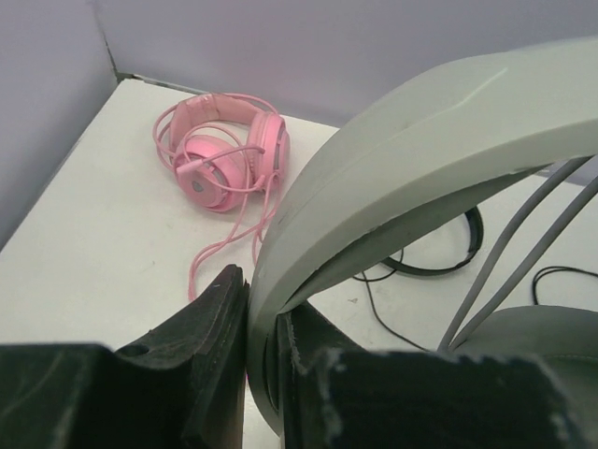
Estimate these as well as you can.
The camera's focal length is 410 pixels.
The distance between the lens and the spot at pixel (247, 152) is 0.494 m.
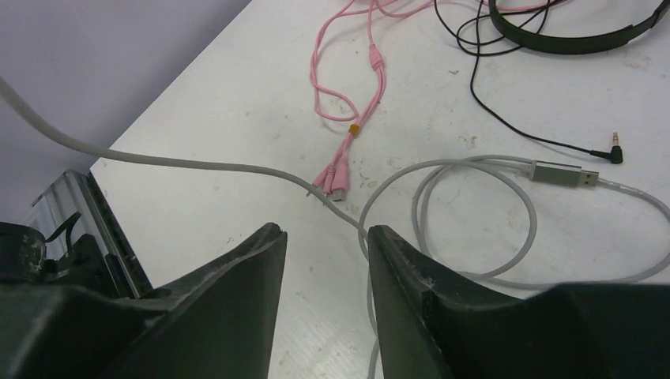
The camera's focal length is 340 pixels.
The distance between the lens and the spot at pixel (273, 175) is 0.421 m.
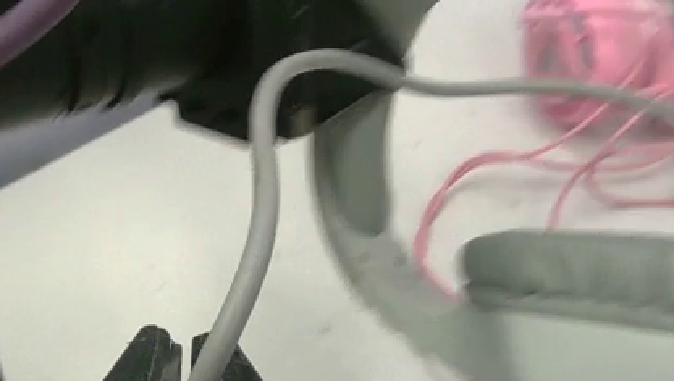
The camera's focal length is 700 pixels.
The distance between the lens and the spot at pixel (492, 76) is 0.655 m.
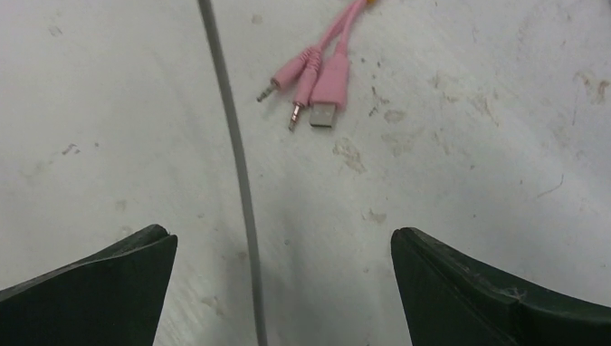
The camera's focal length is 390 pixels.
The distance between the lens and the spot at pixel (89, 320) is 0.084 m.
